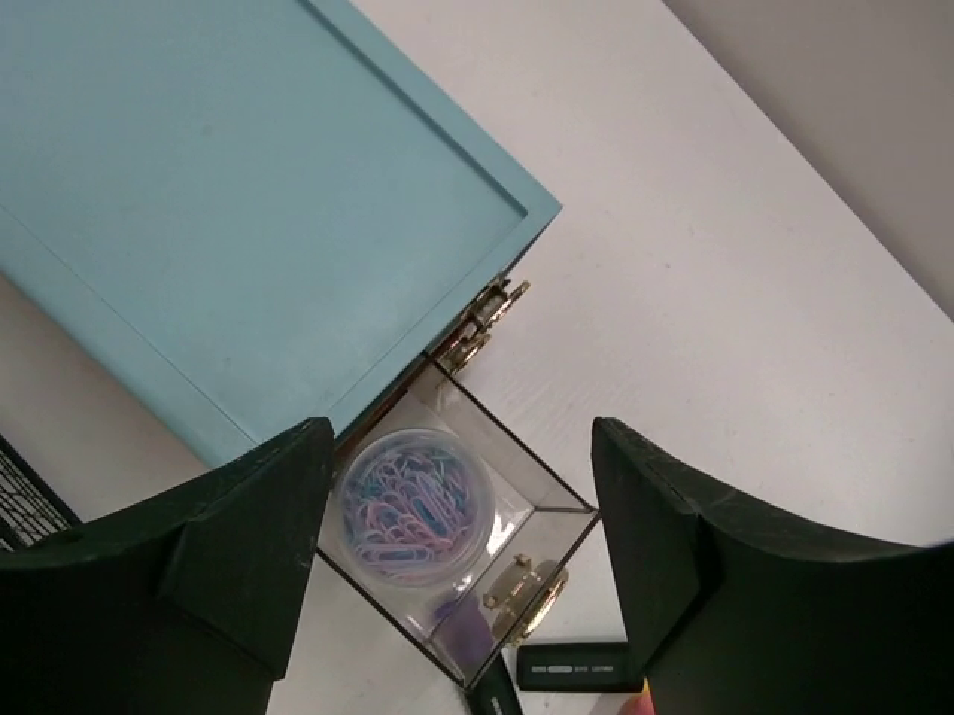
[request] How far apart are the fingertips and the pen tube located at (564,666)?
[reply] 24.2 cm.
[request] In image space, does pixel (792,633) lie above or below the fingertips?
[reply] Below.
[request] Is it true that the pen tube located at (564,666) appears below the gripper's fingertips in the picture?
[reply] Yes.
